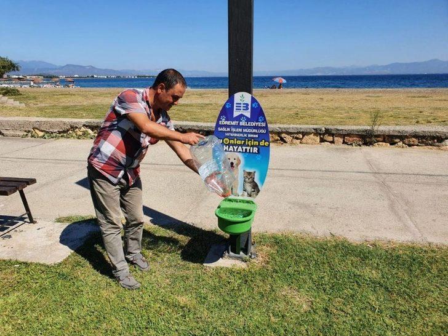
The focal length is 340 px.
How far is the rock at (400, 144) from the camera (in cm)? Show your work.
Edge pixels: (393, 145), (407, 146)
Physical size ~ 29.9 cm
Size in pixels = sqrt((407 - 393)**2 + (146 - 145)**2) = 14 px
Depth = focal length * physical size / size in pixels = 340 * 29.9 / 14 = 726.1 cm
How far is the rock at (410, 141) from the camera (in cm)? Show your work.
Edge pixels: (402, 141), (418, 141)
Physical size ~ 33.1 cm
Size in pixels = 418 - 402 = 16 px
Depth = focal length * physical size / size in pixels = 340 * 33.1 / 16 = 703.4 cm
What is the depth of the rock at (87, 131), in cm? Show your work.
Edge pixels: (79, 130), (93, 132)
Physical size ~ 34.7 cm
Size in pixels = sqrt((93 - 79)**2 + (132 - 130)**2) = 14 px
Depth = focal length * physical size / size in pixels = 340 * 34.7 / 14 = 842.7 cm
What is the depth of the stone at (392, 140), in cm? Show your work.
Edge pixels: (383, 139), (400, 139)
Physical size ~ 36.0 cm
Size in pixels = 400 - 383 = 17 px
Depth = focal length * physical size / size in pixels = 340 * 36.0 / 17 = 720.0 cm
